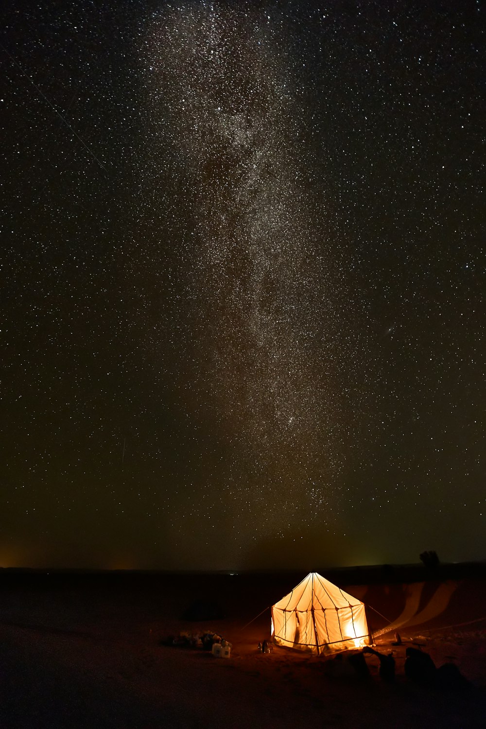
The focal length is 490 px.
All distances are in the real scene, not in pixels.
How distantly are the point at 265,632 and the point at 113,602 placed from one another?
30.0ft

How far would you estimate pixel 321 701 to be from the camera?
8.32 metres

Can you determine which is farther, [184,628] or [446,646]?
[184,628]

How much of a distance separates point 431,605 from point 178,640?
10387mm

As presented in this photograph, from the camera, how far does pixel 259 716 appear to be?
24.0 feet

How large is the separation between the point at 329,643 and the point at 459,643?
3.30 m

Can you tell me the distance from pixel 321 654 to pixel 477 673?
11.3 ft

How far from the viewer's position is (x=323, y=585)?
43.1 ft

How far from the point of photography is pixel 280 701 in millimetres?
8172

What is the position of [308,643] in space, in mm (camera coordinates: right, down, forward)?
(1613, 6825, 12117)

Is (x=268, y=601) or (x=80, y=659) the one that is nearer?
(x=80, y=659)

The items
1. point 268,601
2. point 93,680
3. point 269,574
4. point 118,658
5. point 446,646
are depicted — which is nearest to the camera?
point 93,680

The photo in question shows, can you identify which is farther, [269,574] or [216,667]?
[269,574]

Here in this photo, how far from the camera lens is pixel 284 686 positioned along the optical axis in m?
8.99

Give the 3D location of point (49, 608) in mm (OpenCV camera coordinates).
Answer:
(-7265, 9162, 18562)

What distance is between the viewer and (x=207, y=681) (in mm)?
8766

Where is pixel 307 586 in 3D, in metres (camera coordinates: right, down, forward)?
(1.74, 5.94, 13.24)

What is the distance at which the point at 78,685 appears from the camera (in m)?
7.05

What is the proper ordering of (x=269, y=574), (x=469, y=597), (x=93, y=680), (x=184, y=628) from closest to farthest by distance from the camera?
(x=93, y=680) → (x=184, y=628) → (x=469, y=597) → (x=269, y=574)

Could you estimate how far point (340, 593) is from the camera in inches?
515

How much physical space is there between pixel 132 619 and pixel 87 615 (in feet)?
6.23

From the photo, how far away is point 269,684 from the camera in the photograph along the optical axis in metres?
9.10

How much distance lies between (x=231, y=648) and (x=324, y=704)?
4166mm
